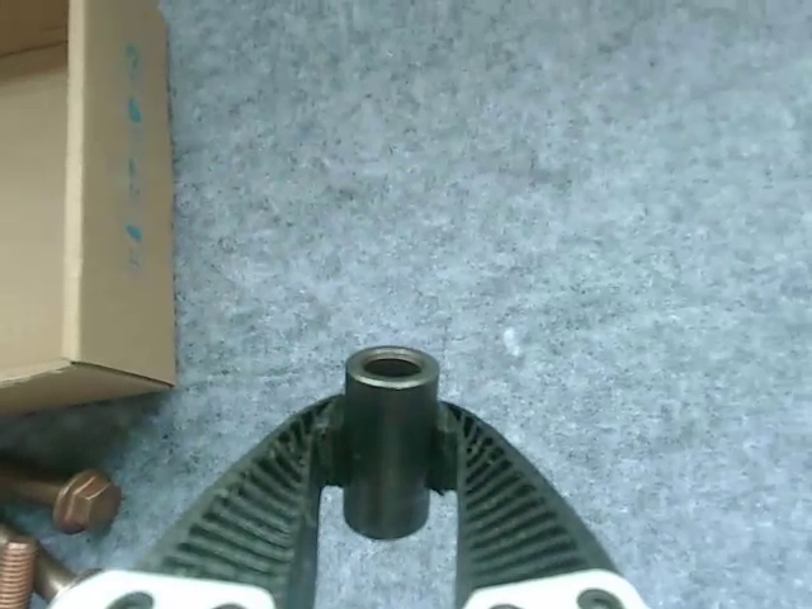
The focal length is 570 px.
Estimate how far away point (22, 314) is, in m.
0.207
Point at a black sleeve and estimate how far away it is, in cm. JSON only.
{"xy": [387, 444], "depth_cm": 10.9}
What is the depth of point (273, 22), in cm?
22.9
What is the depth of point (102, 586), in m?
0.070
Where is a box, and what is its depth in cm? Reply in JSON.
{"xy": [114, 254], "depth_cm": 16.9}
